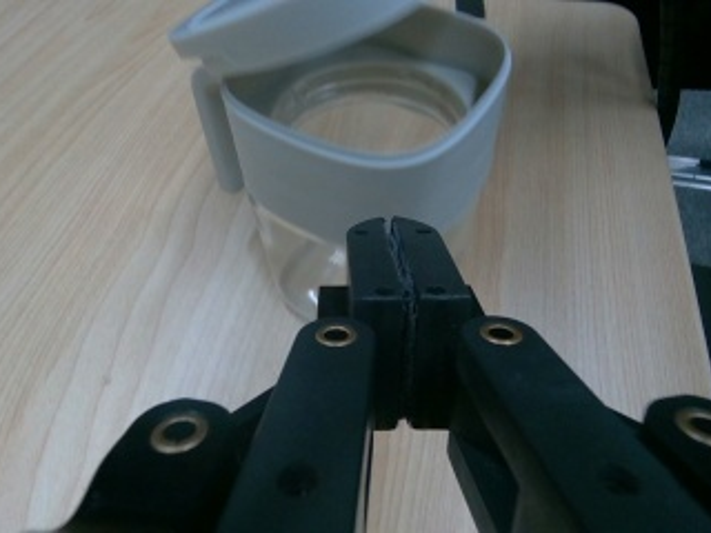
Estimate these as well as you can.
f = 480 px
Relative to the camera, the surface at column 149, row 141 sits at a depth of 282 millimetres.
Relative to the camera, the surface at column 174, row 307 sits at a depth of 213 millimetres.
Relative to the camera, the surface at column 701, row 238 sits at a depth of 1005 millimetres.
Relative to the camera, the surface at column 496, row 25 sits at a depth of 344 millimetres.
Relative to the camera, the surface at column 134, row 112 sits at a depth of 299 millimetres.
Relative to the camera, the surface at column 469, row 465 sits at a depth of 77 millimetres.
